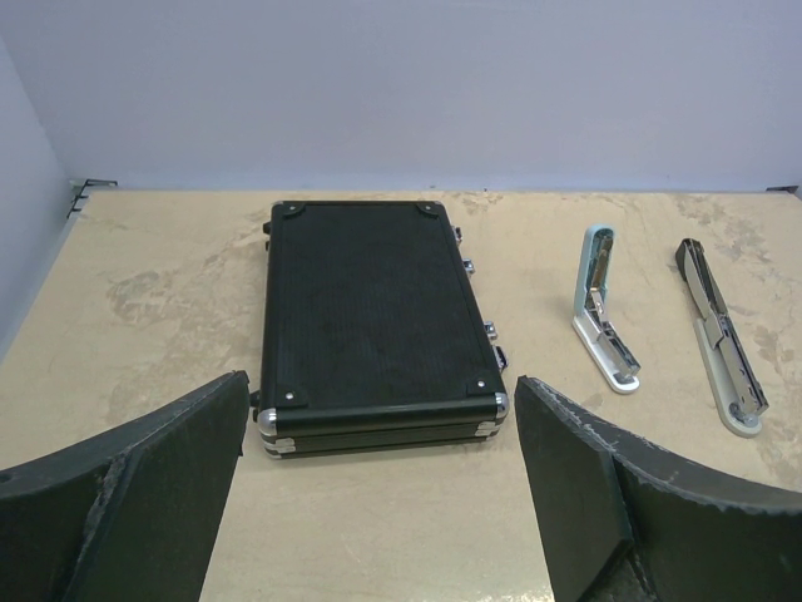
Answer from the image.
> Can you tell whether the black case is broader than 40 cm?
no
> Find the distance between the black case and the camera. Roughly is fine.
Estimated at 42 cm.
